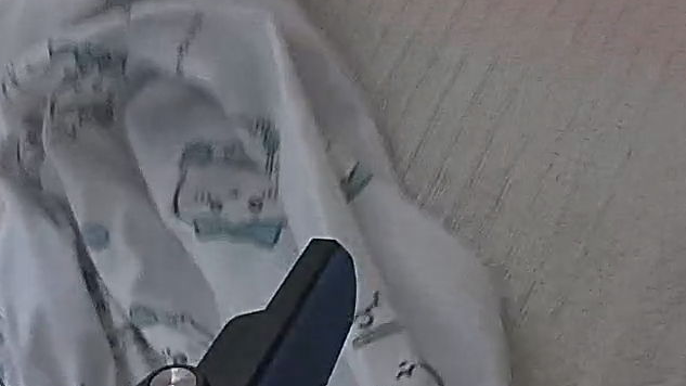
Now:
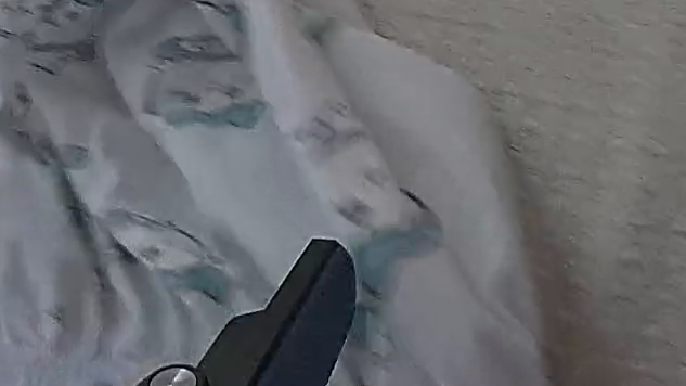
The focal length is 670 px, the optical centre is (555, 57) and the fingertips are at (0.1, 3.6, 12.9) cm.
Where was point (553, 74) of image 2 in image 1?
[551, 264]
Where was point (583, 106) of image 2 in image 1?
[574, 299]
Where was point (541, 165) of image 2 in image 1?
[530, 341]
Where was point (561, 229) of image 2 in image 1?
out of view
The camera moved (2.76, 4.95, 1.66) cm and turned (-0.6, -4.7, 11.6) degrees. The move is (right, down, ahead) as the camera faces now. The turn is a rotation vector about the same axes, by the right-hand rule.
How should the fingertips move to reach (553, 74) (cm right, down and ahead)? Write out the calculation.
In image 1: (551, 264)
Lens distortion: small
Without the rotation = (551, 264) rotated by (0.6, 4.7, -11.6) degrees = (647, 248)
Disparity in y = 248 - 74 = 174 px
Pixels from centre = 248 - 57 = 191 px
Depth = (focal length * move down - pixels from centre * move ahead) / disparity = (670 * 4.95 - 191 * 1.66) / 174 = (3316.5 - 317.06) / 174 = 2999.44 / 174 = 17.2 cm
Right of the camera = (x - centre x) * depth / focal length = (553 - 555) * 17.2 / 670 = -0.1 cm
Down from the camera = (y - centre y) * depth / focal length = (74 - 57) * 17.2 / 670 = 0.4 cm
From the fingertips = (right, down, depth) - fingertips = (-0.1, 0.4, 17.2) - (0.1, 3.6, 12.9) = (-0.2, -3.2, 4.3) cm
If I closed now, would that point be between the fingertips? no
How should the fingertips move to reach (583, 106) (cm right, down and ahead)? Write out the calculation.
In image 1: (574, 299)
Lens distortion: small
Without the rotation = (574, 299) rotated by (0.6, 4.7, -11.6) degrees = (677, 279)
Disparity in y = 279 - 106 = 173 px
Pixels from centre = 279 - 57 = 222 px
Depth = (focal length * move down - pixels from centre * move ahead) / disparity = (670 * 4.95 - 222 * 1.66) / 173 = (3316.5 - 368.52) / 173 = 2947.98 / 173 = 17.0 cm
Right of the camera = (x - centre x) * depth / focal length = (583 - 555) * 17.0 / 670 = 0.7 cm
Down from the camera = (y - centre y) * depth / focal length = (106 - 57) * 17.0 / 670 = 1.2 cm
From the fingertips = (right, down, depth) - fingertips = (0.7, 1.2, 17.0) - (0.1, 3.6, 12.9) = (0.6, -2.4, 4.1) cm
If I closed now, would that point be between the fingertips? no
